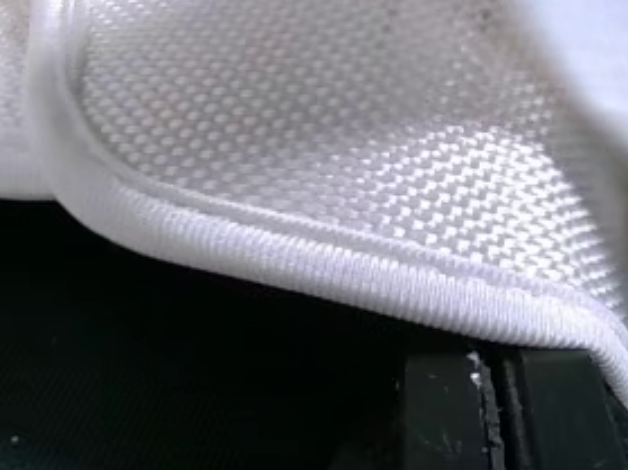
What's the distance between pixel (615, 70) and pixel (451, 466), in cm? I'd say 4.4 cm.
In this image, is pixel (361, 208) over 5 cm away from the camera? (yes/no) yes
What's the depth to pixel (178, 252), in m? I'd say 0.088 m.
